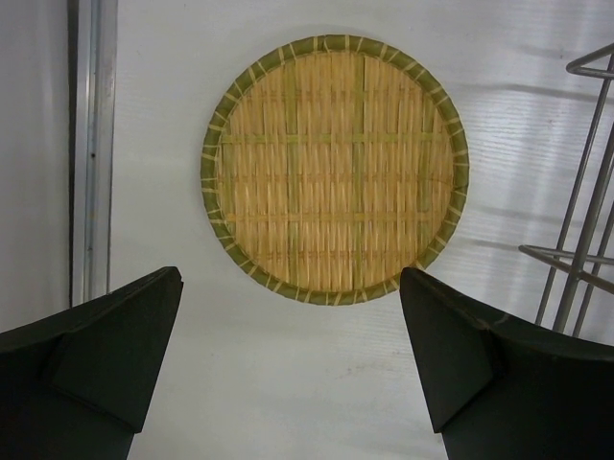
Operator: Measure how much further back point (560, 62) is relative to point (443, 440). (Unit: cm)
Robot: 14.4 centimeters.
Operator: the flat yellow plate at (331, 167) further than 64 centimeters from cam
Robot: No
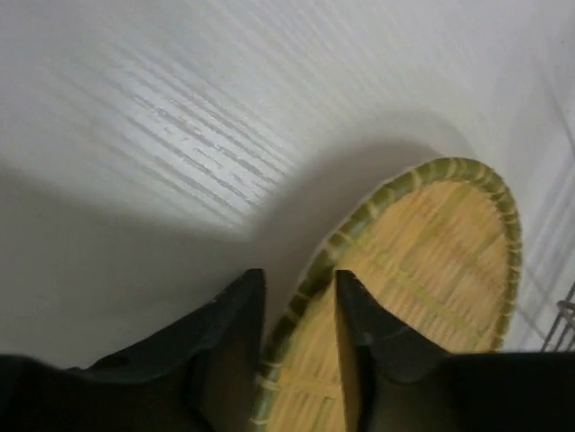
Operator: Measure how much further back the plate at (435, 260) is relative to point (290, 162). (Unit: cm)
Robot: 4.9 centimeters.
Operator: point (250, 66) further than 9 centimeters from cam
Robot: Yes
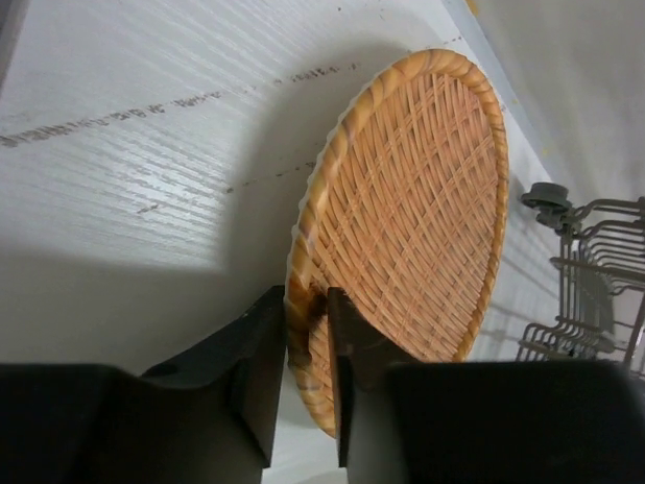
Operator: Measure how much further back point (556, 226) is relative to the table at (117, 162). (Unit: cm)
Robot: 20.8 centimeters.
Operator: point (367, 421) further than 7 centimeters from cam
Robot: No
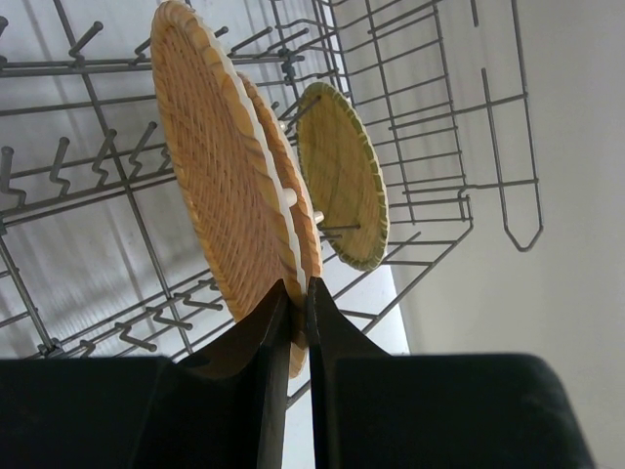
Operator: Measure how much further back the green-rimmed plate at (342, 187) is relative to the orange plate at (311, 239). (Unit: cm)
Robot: 14.0 centimeters.
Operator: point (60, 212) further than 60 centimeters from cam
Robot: No
